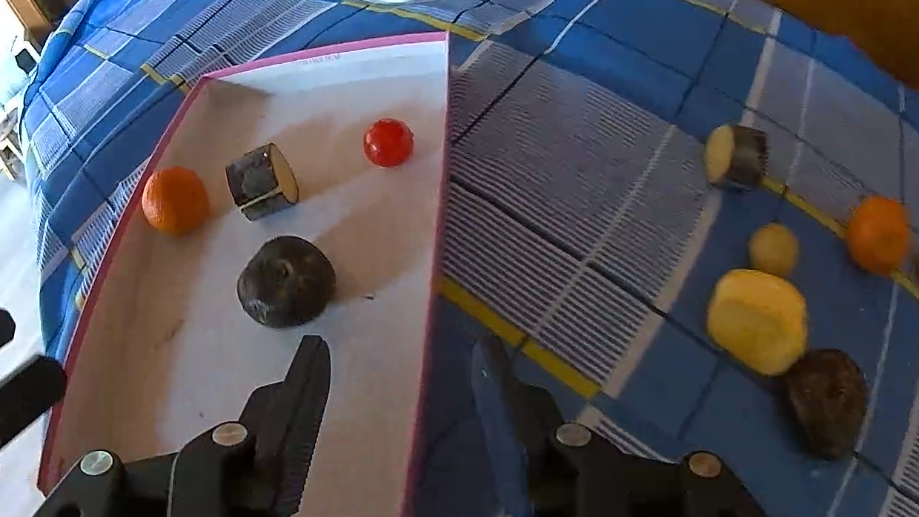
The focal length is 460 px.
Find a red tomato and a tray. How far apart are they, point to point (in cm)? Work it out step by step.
Red tomato: pixel (387, 141), depth ≈ 23.0 cm
Tray: pixel (164, 358), depth ≈ 20.9 cm
Gap across the image ≈ 16.2 cm
Depth gap = 23.0 - 20.9 = 2.1 cm
Straight-line distance = √(gap across the image² + depth gap²) = √(16.2² + 2.1²) = 16.3 cm
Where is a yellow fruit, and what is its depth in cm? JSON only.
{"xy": [757, 318], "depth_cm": 14.0}
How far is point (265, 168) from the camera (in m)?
0.219
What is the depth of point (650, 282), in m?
0.181
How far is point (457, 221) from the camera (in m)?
0.218
